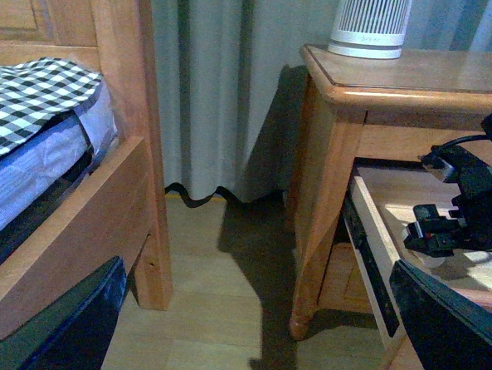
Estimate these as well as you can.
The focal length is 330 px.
i need the depth for the checked cloth located at x=7, y=101
(in cm) A rough figure will do.
around 31 centimeters
how much do we shift the wrist sideways to center the fingers on the checked cloth located at x=7, y=101
(in cm) A rough figure will do.
left by 22 centimeters
